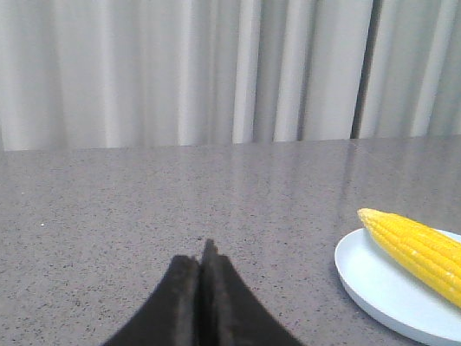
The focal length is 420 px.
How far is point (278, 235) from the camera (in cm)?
49.6
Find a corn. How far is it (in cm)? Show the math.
Pixel: (427, 256)
Edge pixels: (412, 273), (442, 233)
Apparent size = sqrt((442 - 412)**2 + (273 - 233)**2) = 50 px
True size ~ 4.9 cm
Distance = focal length * true size / apparent size = 420 * 4.9 / 50 = 41.2 cm
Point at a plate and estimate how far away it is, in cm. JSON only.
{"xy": [375, 286], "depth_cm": 40.7}
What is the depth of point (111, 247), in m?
0.468
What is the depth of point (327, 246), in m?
0.476
